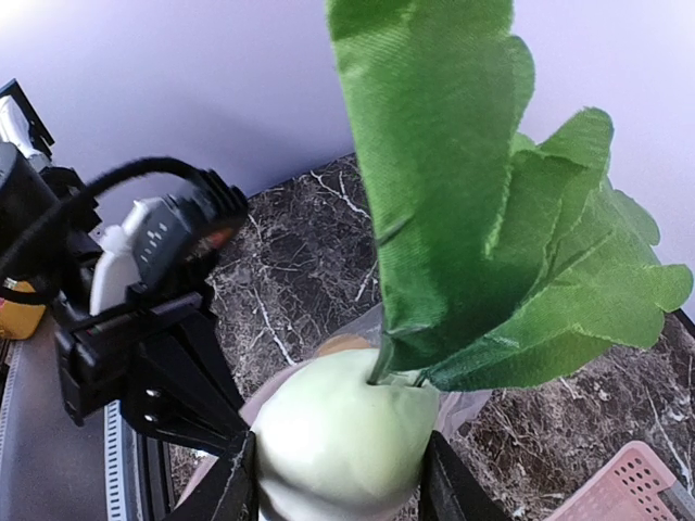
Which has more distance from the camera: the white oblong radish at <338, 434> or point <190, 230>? Point <190, 230>, I'd say.
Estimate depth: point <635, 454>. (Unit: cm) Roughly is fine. Point <635, 454> sits about 23cm away.
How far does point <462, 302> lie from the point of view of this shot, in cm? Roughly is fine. The depth is 7cm.
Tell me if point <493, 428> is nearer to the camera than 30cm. No.
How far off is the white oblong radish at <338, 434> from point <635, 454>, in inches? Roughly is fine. Around 13in.
